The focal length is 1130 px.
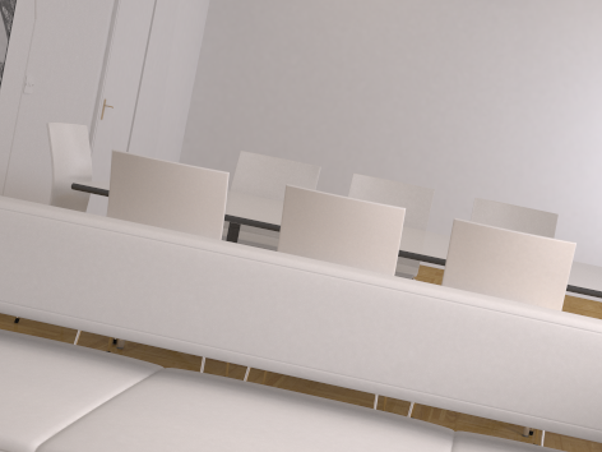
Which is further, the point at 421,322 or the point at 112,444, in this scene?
the point at 421,322

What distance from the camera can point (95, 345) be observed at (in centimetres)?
525

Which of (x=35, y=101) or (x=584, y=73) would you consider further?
(x=584, y=73)

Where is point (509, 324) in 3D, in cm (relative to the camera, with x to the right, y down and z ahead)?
(49, 23, 263)

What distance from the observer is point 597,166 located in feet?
34.1

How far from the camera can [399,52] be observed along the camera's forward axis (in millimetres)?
10653

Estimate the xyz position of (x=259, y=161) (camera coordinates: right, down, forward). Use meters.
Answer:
(-0.23, -0.37, 6.50)

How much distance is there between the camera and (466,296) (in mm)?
2675

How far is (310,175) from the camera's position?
253 inches

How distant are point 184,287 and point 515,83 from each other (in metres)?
8.18

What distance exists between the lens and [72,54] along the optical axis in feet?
25.0

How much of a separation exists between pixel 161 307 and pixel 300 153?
8192mm

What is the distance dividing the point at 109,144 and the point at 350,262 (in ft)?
16.5

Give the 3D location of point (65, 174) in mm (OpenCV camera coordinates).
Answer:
(-1122, -252, 5566)

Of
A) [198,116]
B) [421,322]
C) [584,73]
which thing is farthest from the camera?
[198,116]

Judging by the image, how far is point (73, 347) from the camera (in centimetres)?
292

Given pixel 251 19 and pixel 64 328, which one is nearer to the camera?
pixel 64 328

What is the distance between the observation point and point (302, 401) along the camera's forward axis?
2771mm

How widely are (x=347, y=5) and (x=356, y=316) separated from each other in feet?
27.5

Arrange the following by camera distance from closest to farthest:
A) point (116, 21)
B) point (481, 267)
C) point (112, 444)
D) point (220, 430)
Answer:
point (112, 444)
point (220, 430)
point (481, 267)
point (116, 21)

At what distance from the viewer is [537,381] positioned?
102 inches

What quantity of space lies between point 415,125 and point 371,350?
26.7 feet

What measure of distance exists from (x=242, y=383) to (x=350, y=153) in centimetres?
805
